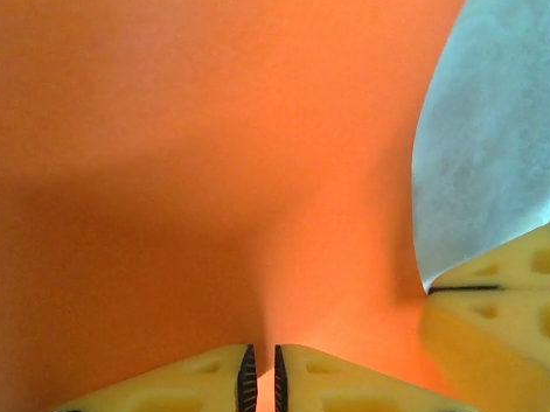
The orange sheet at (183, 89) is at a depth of seven centimetres.
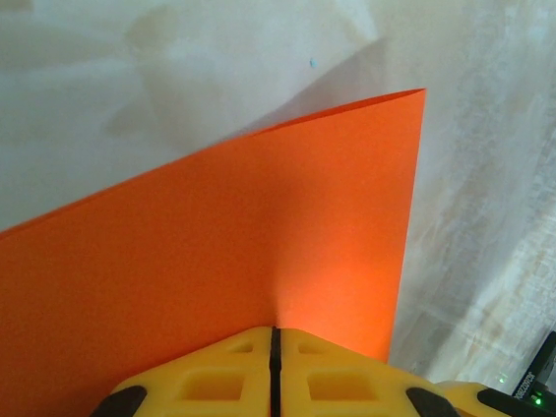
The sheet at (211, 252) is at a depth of seven centimetres.
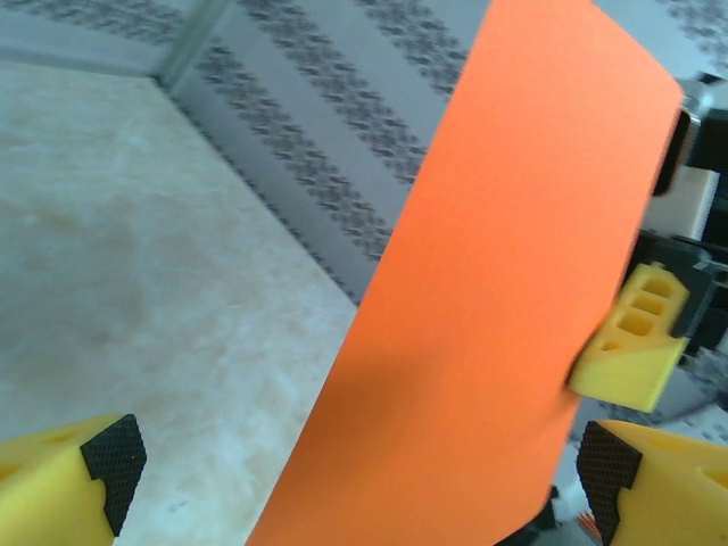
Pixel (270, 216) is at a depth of seventy-two centimetres.
